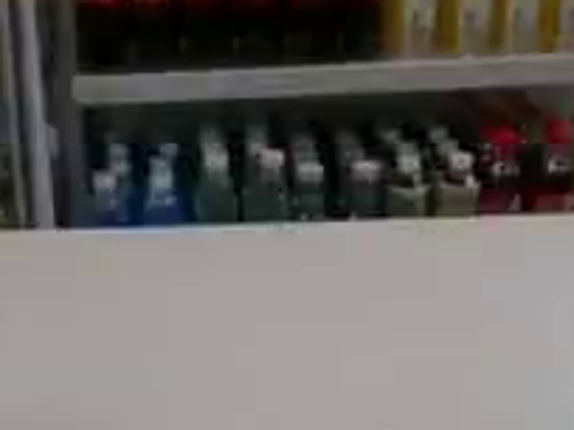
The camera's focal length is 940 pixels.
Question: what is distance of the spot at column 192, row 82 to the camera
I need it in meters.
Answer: 1.28

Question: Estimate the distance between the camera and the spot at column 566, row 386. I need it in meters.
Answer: 0.45

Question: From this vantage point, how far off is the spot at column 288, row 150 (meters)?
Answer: 1.47

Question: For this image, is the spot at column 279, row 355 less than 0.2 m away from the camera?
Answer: No

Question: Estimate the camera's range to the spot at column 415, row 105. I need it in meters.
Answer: 1.56

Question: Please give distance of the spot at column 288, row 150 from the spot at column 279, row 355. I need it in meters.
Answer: 1.01

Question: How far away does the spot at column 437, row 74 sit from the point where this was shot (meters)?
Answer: 1.32

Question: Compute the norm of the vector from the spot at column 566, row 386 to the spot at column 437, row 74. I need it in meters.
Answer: 0.92

